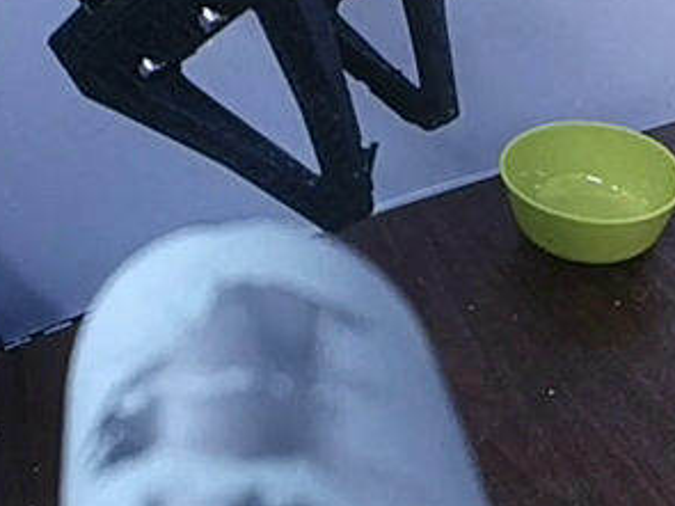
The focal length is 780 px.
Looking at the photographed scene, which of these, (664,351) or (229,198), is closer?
(664,351)

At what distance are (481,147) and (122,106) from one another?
453 mm

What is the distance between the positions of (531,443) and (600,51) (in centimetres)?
36.7

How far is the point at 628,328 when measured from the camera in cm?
41.3

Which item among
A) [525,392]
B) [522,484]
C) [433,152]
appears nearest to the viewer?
[522,484]

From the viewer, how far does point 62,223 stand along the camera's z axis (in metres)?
0.511

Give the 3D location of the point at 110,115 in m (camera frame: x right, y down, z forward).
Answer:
(-0.145, -0.091, 0.485)

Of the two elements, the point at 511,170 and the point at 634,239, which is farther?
the point at 511,170

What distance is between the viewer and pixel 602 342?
0.408m

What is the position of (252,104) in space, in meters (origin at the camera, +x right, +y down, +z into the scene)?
(-0.057, -0.101, 0.518)

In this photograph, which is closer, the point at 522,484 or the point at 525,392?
the point at 522,484

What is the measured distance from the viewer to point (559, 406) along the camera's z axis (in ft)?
1.236

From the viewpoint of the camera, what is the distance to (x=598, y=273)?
17.84 inches

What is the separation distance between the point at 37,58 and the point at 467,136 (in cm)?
32.2

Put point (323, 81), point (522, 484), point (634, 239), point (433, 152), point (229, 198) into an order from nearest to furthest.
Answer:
point (323, 81), point (522, 484), point (634, 239), point (229, 198), point (433, 152)

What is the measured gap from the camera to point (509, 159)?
47.5 centimetres

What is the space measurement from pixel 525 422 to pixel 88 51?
280mm

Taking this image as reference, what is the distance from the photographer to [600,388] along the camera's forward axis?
38.3 centimetres

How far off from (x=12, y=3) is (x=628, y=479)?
0.425m

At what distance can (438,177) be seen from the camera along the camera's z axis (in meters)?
0.603

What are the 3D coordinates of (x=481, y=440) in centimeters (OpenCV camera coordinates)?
(7.1, 9.1, 36.7)

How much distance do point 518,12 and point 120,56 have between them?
0.435m

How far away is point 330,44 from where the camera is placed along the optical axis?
175 millimetres
